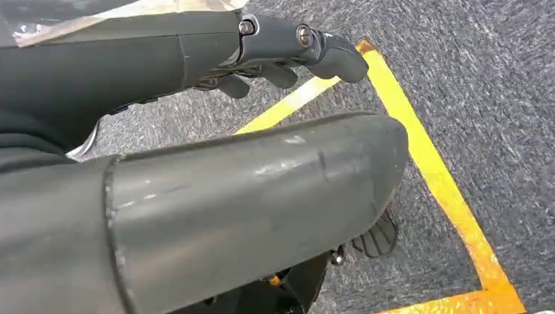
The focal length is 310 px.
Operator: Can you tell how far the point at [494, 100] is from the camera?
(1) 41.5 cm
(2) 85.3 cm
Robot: 1
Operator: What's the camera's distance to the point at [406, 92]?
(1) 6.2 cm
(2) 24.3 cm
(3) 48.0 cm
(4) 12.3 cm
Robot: 3
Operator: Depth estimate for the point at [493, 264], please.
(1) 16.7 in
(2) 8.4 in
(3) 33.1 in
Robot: 1
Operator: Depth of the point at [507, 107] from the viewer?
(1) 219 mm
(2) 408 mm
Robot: 2
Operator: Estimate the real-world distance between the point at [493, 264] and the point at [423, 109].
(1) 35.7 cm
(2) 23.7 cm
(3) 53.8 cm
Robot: 2
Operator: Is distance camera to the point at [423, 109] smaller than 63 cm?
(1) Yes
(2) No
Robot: 1
